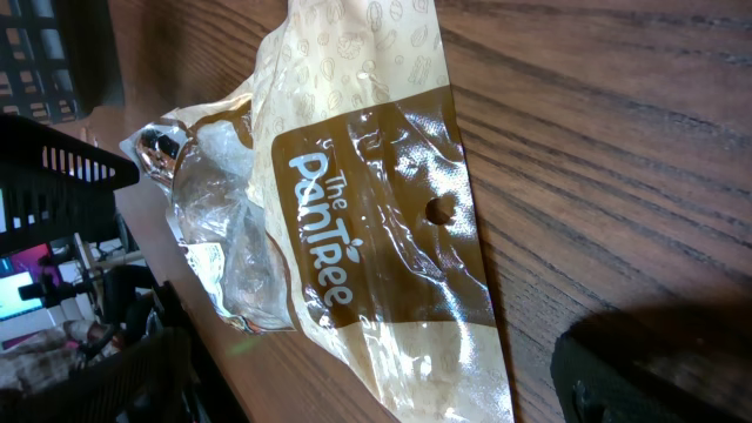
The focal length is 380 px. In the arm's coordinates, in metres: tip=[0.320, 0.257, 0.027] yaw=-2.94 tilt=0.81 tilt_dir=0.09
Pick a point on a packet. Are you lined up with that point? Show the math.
Packet: at (307, 169)
Going straight down, the gripper lands at: (446, 302)
Gap right in the picture ≈ -0.048 m
Gap up in the picture ≈ 0.035 m
Picture right, in the arm's axes = (cos(yaw), sin(yaw)) = (cos(-2.94), sin(-2.94)) = (-0.980, -0.200)
Picture up, in the arm's axes = (-sin(yaw), cos(yaw)) = (0.200, -0.980)
Move = gap right × picture right + gap up × picture up = -0.048 × (-0.980, -0.200) + 0.035 × (0.200, -0.980) = (0.054, -0.025) m
Target = tip + move = (0.320, 0.257) + (0.054, -0.025) = (0.374, 0.232) m
Distance to move = √(0.054² + (-0.025)²) = 0.060 m
Lined up (within 0.02 m)? 0.060 ≥ 0.02, so no
